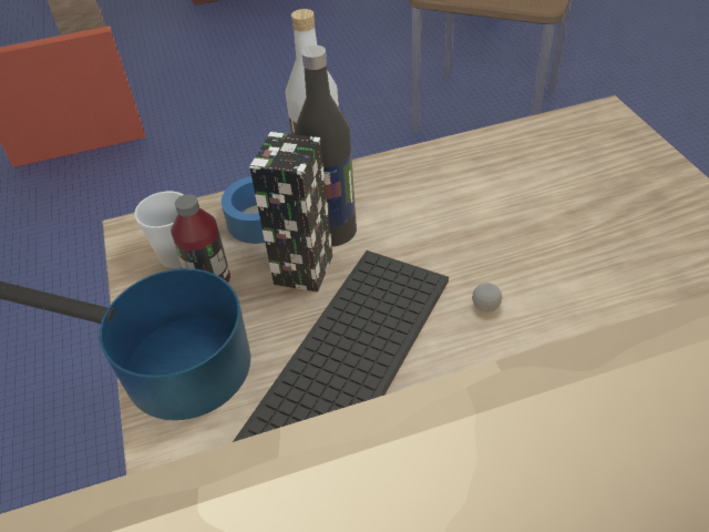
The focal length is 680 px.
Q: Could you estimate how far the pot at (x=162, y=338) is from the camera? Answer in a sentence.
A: It's roughly 917 millimeters from the lens.
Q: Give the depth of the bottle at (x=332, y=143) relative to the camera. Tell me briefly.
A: Approximately 897 millimeters.
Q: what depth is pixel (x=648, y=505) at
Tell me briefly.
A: 406 millimeters.
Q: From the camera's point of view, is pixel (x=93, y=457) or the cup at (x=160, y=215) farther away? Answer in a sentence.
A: Pixel (x=93, y=457) is farther.
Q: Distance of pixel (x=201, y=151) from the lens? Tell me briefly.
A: 2264 millimeters or so.
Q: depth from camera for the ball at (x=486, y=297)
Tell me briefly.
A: Close to 896 millimeters.
